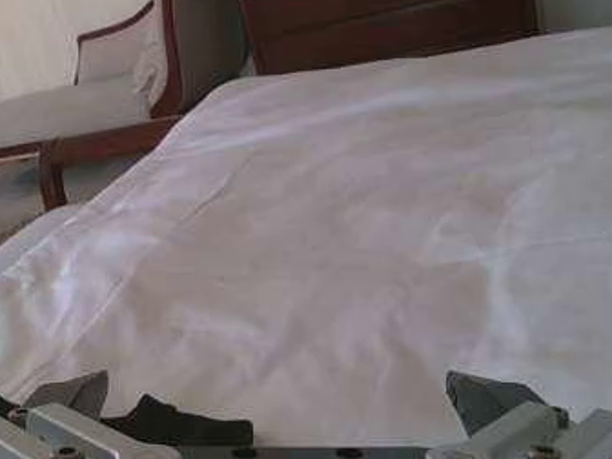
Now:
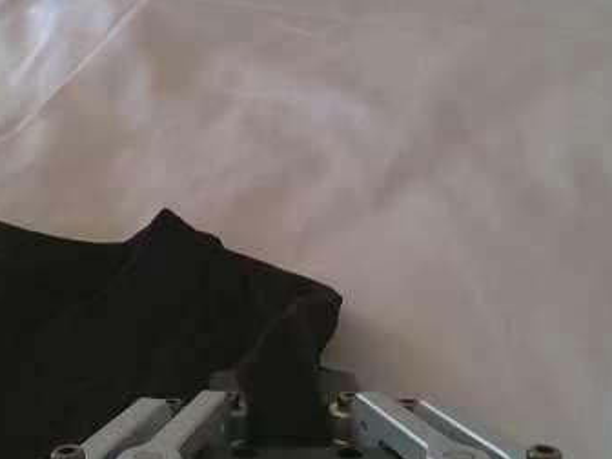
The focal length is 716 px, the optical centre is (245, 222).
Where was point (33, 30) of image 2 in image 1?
[58, 298]
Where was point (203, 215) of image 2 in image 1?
[166, 396]
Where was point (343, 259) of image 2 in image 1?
[239, 409]
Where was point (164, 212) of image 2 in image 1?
[145, 395]
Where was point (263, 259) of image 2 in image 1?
[199, 415]
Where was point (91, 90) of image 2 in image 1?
[100, 334]
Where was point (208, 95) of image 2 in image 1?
[170, 331]
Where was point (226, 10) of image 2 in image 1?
[180, 276]
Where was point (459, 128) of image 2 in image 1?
[305, 334]
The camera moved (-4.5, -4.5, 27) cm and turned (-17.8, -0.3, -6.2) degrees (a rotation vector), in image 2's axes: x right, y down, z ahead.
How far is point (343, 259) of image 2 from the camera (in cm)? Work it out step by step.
In image 1: (239, 409)
Lens distortion: small
Corrected for the turn = (239, 409) rotated by (17.8, 0.3, 6.2) degrees = (235, 181)
Shift in x = 235 - 343 = -108 px
Pixels from centre = 235 - 245 = -10 px
Depth = (focal length * move right - pixels from centre * move ahead) / shift = (716 * (-4.5) - (-10) * 27) / (-108) = (-3222 - (-270)) / (-108) = -2952 / (-108) = 27.3 cm
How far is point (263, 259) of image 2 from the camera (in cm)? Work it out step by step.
In image 1: (199, 415)
Lens distortion: small
Corrected for the turn = (199, 415) rotated by (17.8, 0.3, 6.2) degrees = (196, 183)
Shift in y = 183 - 259 = -76 px
Pixels from centre = 183 - 222 = -39 px
Depth = (focal length * move down - pixels from centre * move ahead) / shift = (716 * (-4.5) - (-39) * 27) / (-76) = (-3222 - (-1053)) / (-76) = -2169 / (-76) = 28.5 cm
